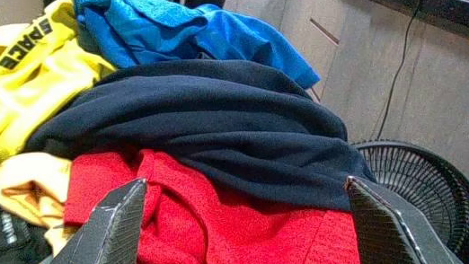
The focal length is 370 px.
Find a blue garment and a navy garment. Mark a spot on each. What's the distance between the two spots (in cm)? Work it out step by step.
Blue garment: at (136, 29), depth ≈ 35.5 cm
Navy garment: at (234, 118), depth ≈ 31.4 cm
Gap across the image ≈ 12.9 cm
Depth gap = 35.5 - 31.4 = 4.1 cm
Total distance = √(gap across the image² + depth gap²) = √(12.9² + 4.1²) = 13.5 cm
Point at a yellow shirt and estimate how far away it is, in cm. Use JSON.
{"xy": [31, 68], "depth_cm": 36.2}
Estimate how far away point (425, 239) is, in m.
0.075
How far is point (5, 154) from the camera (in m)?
0.295
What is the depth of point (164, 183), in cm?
26.1
